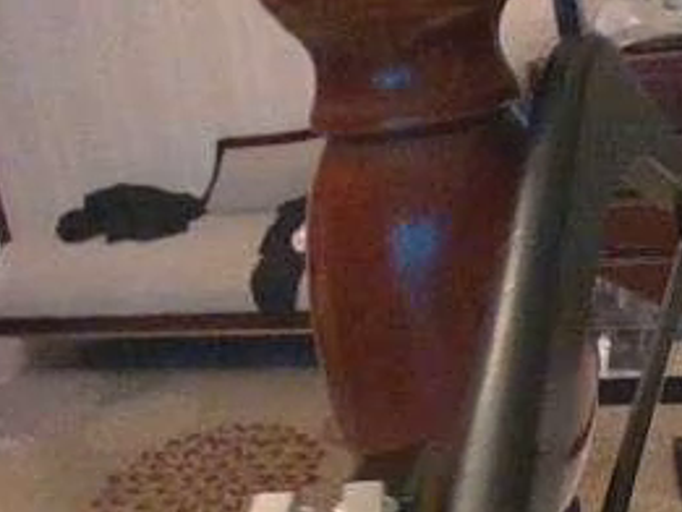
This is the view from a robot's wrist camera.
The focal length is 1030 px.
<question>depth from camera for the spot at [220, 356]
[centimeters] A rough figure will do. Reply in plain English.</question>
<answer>From where the picture was taken, the spot at [220, 356] is about 352 cm away.</answer>
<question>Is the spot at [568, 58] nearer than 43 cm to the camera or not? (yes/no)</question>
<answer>Yes</answer>
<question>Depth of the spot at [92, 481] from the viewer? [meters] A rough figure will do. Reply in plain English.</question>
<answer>The range from the camera to the spot at [92, 481] is 2.85 m.</answer>
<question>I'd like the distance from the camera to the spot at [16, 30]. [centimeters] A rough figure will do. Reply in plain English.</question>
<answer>From the lens, the spot at [16, 30] is about 390 cm away.</answer>
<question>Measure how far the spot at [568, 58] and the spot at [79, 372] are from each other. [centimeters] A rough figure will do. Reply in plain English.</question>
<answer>The Euclidean distance from the spot at [568, 58] to the spot at [79, 372] measures 348 cm.</answer>
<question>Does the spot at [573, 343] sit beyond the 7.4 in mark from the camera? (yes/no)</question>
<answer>Yes</answer>
